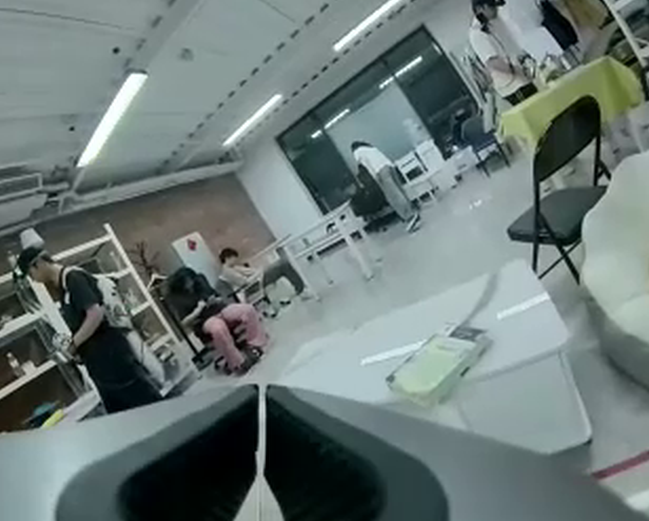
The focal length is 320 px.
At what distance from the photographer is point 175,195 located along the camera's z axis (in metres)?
4.740

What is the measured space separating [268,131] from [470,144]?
10.345 ft

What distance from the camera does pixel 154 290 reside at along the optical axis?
3533 mm

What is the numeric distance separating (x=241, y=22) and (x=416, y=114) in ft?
9.959

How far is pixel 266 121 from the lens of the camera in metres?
4.856

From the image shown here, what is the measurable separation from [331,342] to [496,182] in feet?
11.616

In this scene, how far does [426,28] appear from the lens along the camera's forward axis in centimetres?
426.0

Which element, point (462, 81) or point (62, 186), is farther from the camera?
point (462, 81)

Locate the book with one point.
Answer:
[439,368]

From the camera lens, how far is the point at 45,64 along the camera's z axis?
1521 millimetres

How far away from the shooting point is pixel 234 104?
162.91 inches

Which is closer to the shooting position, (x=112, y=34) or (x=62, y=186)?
(x=112, y=34)

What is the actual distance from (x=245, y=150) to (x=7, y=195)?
11.568 feet

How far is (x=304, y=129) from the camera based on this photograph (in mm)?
4951

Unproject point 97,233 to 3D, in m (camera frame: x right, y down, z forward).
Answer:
(-2.973, -0.320, 3.505)

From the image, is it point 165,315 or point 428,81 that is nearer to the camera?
point 165,315

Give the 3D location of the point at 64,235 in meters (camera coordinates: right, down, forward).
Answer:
(-3.204, -0.260, 3.107)

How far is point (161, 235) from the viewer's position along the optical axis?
425.4cm
